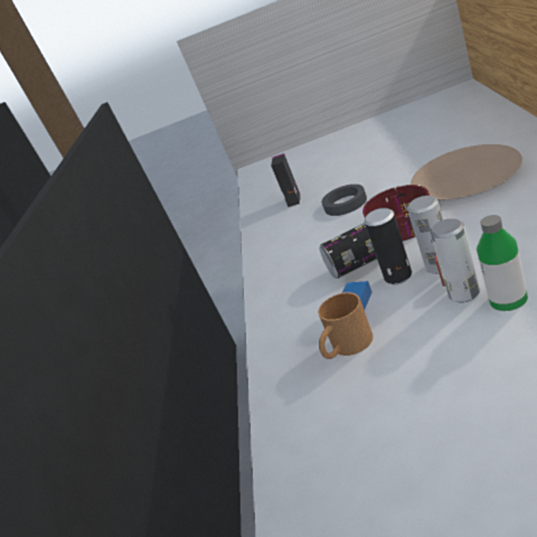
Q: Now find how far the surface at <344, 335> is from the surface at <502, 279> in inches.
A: 10
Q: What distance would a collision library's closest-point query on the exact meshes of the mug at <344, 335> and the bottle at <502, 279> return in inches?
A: 8
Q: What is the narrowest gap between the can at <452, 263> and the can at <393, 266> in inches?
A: 4
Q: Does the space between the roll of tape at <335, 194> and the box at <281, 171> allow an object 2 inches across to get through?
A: yes
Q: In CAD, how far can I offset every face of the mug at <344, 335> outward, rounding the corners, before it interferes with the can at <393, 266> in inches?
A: 4
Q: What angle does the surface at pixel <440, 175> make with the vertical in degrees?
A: 88
